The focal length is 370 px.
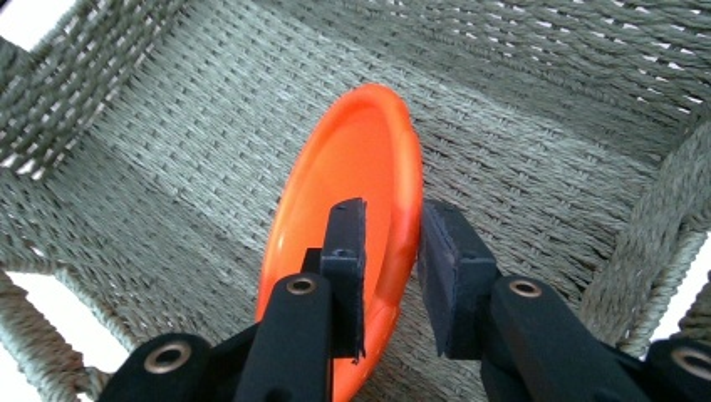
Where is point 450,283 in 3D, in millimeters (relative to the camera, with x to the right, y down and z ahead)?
(20, 17, 76)

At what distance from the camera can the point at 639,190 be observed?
0.654 feet

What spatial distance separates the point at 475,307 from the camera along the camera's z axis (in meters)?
0.07

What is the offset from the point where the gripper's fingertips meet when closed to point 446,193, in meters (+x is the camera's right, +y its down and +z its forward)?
(0.048, -0.014, 0.112)

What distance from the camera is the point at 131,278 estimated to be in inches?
9.31

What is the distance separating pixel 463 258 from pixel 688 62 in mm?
186

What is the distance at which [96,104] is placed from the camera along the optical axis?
298mm

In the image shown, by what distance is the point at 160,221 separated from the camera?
0.27 meters

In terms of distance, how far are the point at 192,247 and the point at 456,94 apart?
0.687ft

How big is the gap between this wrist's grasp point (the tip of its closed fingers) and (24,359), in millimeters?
129

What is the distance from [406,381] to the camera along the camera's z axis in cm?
19.8

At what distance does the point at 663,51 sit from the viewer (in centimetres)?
17.4

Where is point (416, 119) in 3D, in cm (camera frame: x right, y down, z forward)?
(4.2, -5.5, 24.4)

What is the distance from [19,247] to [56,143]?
14.6 centimetres

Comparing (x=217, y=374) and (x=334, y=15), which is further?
(x=334, y=15)

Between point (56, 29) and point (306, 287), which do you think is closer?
point (306, 287)

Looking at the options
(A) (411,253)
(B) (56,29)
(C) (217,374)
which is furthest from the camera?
(B) (56,29)

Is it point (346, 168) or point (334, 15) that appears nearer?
point (346, 168)

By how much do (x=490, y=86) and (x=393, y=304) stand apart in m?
0.19

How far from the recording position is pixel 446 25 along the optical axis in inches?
9.51

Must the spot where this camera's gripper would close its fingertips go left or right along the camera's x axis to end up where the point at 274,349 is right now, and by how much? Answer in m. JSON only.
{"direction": "left", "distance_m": 0.021}

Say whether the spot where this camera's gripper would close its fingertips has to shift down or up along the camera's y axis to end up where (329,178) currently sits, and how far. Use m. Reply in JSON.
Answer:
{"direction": "up", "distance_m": 0.022}

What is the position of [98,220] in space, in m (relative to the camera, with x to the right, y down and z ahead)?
(-0.198, 0.014, 0.279)

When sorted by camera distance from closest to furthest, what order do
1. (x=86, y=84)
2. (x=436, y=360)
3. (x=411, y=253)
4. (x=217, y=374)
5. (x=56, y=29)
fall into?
(x=217, y=374)
(x=411, y=253)
(x=436, y=360)
(x=56, y=29)
(x=86, y=84)

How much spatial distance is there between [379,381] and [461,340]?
142 millimetres

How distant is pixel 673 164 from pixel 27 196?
1.299 ft

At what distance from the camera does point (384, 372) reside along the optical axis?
7.93 inches
